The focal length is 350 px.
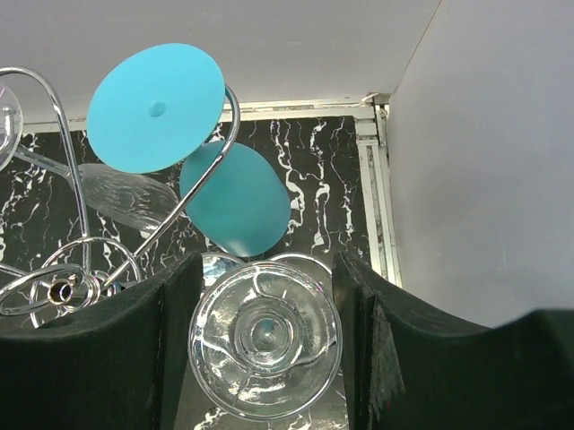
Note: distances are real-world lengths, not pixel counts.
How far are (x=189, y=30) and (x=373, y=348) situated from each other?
0.454 meters

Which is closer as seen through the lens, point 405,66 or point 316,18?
point 316,18

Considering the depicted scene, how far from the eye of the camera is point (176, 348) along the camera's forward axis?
0.338ft

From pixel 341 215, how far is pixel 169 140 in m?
0.376

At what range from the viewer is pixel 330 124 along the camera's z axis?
0.553 metres

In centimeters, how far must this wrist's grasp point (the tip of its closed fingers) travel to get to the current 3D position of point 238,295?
4.3

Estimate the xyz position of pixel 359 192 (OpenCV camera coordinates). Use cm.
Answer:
(10.6, -3.9, 52.6)

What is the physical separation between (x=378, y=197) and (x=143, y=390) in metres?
0.491

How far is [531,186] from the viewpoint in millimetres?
256

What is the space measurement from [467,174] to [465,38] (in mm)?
133

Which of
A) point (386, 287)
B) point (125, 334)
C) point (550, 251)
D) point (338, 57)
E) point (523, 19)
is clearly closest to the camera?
point (125, 334)

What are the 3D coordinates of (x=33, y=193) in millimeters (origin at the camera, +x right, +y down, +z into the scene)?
(-380, -38, 522)

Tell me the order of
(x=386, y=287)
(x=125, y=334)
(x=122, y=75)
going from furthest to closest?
(x=122, y=75) > (x=386, y=287) > (x=125, y=334)

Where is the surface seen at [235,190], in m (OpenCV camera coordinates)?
(-0.036, -0.019, 0.242)

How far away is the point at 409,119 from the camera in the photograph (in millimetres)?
495

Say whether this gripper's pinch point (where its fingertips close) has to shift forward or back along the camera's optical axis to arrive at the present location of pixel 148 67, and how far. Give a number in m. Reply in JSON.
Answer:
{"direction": "forward", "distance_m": 0.034}

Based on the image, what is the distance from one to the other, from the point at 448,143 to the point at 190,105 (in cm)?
30.4

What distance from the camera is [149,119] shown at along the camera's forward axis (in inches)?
6.90

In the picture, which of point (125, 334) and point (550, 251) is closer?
point (125, 334)

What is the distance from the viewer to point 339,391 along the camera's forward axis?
459 millimetres

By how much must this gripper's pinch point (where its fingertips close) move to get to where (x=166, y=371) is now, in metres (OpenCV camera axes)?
(-0.024, 0.024, -0.056)

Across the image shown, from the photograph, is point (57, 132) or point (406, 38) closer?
point (406, 38)

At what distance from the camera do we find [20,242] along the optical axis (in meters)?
0.503

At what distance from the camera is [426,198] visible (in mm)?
438

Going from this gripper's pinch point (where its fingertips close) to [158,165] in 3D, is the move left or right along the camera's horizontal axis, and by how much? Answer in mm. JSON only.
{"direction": "left", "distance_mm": 51}

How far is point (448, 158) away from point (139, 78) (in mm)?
320

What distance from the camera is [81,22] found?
405 mm
